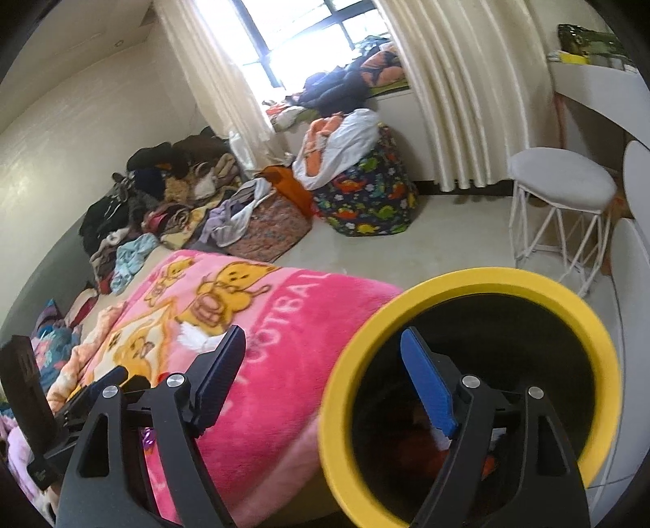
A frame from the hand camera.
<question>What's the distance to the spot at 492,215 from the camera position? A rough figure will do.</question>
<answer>Looks like 39 inches.</answer>
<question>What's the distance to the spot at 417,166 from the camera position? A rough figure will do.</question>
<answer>Looks like 49 inches.</answer>
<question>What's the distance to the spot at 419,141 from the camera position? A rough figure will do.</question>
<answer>Looks like 44 inches.</answer>
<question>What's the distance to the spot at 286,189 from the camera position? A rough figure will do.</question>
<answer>Looks like 61 inches.</answer>
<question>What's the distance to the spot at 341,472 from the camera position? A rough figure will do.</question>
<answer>Looks like 5 inches.</answer>
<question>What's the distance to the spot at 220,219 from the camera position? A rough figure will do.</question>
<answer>Looks like 53 inches.</answer>
